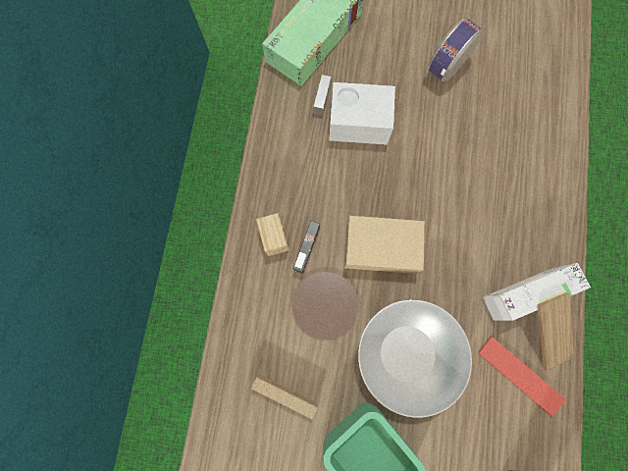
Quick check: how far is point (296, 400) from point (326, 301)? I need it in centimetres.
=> 13.6
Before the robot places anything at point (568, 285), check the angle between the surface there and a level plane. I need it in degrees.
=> 0
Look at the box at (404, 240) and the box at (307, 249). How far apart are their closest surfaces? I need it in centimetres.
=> 4.0
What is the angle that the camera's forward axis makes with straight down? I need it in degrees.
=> 11
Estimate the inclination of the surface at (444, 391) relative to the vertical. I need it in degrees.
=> 41
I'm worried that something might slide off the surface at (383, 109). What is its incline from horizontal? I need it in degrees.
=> 0
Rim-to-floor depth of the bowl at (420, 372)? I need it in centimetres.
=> 4.2
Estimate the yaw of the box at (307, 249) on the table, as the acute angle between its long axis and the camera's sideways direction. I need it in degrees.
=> 70
